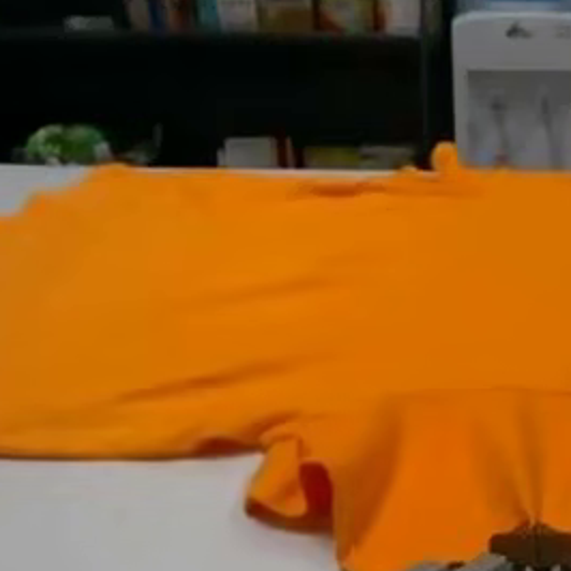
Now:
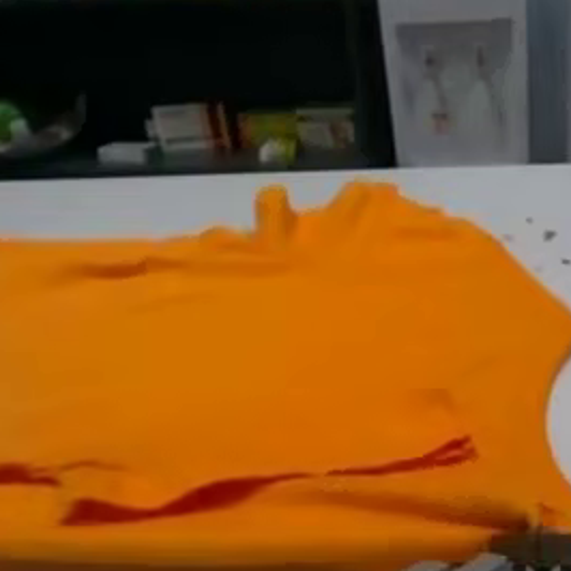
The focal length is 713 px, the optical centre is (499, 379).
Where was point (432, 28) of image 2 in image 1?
[501, 76]
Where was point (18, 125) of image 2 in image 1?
[101, 148]
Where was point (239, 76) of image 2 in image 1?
[309, 114]
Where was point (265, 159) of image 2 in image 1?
hidden
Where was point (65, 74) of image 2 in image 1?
[146, 105]
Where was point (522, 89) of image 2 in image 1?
out of view
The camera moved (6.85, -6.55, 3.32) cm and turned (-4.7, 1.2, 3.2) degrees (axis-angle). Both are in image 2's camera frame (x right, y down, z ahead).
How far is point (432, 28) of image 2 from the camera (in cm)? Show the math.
Match in image 1: (501, 76)
Lens distortion: small
With the camera's turn undone = (501, 76) rotated by (4.7, -1.2, -3.2) degrees = (467, 5)
Disparity in x = 467 - 432 = 35 px
Pixels from centre = 467 - 499 = -32 px
Depth = (focal length * move right - pixels from centre * move ahead) / disparity = (713 * 6.85 - (-32) * 3.32) / 35 = (4884.05 - (-106.24)) / 35 = 4990.29 / 35 = 142.6 cm
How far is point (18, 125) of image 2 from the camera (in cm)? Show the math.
Match in image 1: (101, 148)
Lens distortion: too large to triangulate
Depth by eye ~ 167.0 cm
